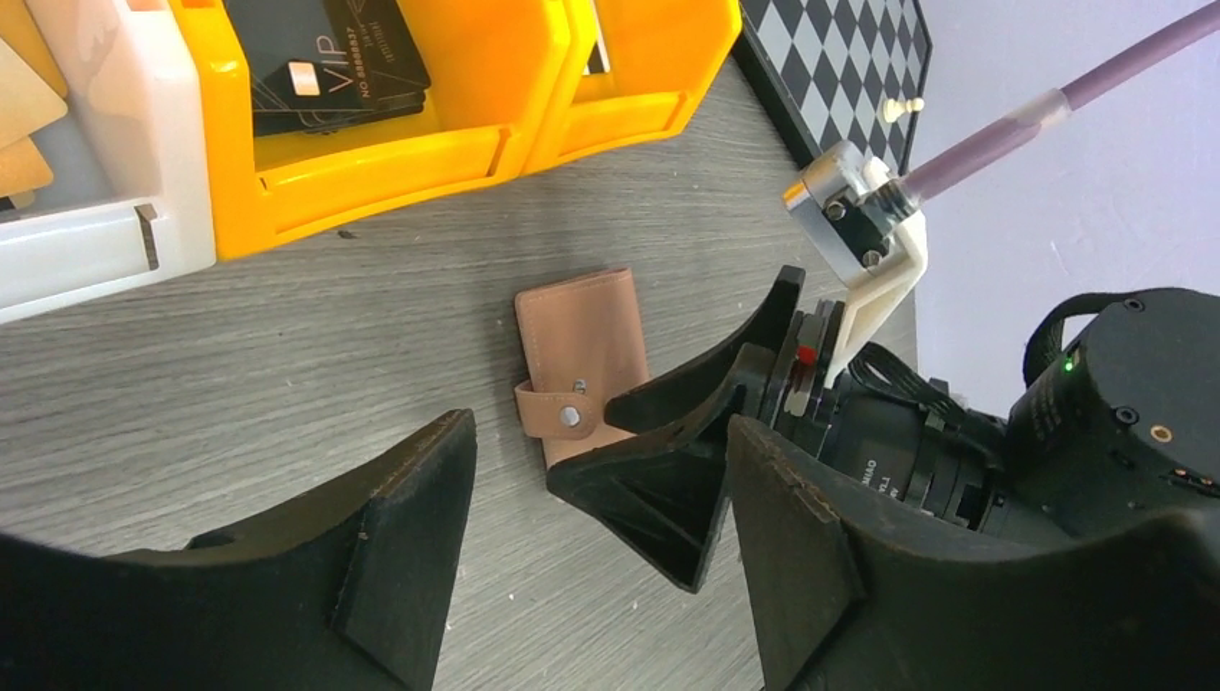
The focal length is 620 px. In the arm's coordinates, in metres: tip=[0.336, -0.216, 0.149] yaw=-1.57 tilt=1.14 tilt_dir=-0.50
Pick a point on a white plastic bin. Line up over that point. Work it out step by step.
White plastic bin: at (112, 233)
Where the gripper would land: (353, 408)
Gap right in the image ≈ -0.083 m
Gap up in the image ≈ 0.046 m
Image right, in the arm's axes = (cos(yaw), sin(yaw)) = (cos(-1.57), sin(-1.57)) = (0.001, -1.000)
Image up, in the arm's axes = (-sin(yaw), cos(yaw)) = (1.000, 0.001)
Move = gap right × image right + gap up × image up = -0.083 × (0.001, -1.000) + 0.046 × (1.000, 0.001) = (0.046, 0.083) m
Goal = tip + move = (0.336, -0.216) + (0.046, 0.083) = (0.382, -0.133) m
Distance to move = √(0.046² + 0.083²) = 0.095 m
Lined up to begin with (within 0.02 m)? 0.095 ≥ 0.02, so no
